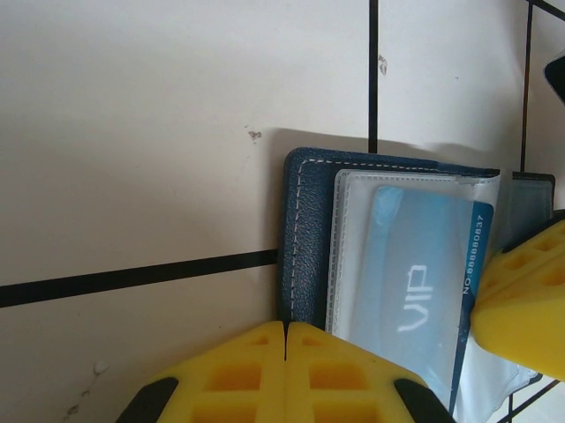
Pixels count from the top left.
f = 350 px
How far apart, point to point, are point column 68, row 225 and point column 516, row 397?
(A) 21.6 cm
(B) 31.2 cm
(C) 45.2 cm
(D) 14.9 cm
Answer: (A) 21.6 cm
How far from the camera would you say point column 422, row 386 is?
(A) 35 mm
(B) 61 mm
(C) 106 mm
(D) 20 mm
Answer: (B) 61 mm
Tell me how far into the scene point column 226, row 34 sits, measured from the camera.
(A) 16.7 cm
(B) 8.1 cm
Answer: (B) 8.1 cm
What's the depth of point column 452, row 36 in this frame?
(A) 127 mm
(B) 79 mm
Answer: (A) 127 mm
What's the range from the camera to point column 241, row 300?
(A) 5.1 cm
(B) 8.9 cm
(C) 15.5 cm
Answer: (B) 8.9 cm
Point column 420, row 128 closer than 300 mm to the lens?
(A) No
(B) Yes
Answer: (B) Yes
